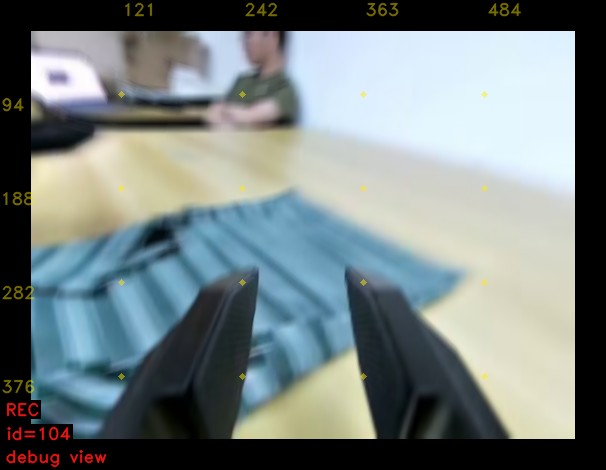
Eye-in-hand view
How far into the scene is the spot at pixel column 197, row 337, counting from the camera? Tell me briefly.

Maybe 6.1 cm.

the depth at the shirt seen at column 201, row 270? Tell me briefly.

Its depth is about 24.2 cm.

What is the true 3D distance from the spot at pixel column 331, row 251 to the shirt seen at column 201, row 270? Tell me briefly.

They're about 14.0 cm apart.

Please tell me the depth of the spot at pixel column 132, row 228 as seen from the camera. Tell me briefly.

Depth: 29.0 cm.

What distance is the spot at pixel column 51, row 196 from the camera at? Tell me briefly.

35.4 cm from the camera.

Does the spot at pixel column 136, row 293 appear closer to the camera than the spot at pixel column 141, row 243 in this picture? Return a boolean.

True

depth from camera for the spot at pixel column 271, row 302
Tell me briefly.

The spot at pixel column 271, row 302 sits about 21.8 cm away.

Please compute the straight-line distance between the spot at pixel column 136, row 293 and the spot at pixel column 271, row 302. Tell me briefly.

Looks like 10.9 cm.

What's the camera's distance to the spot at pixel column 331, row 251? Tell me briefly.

Around 29.6 cm.

